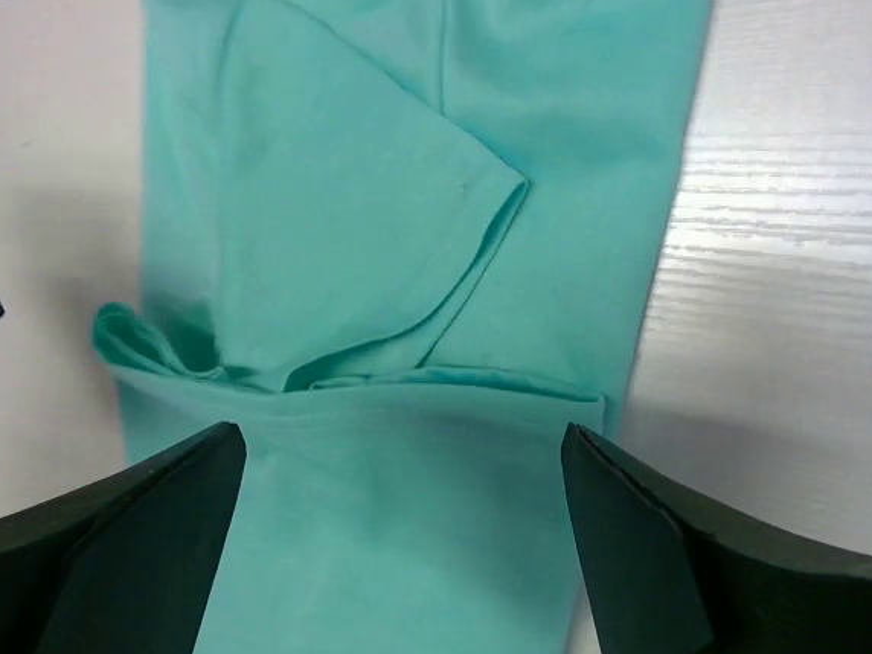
The teal cloth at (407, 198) sits 122 millimeters from the gripper's fingertips.
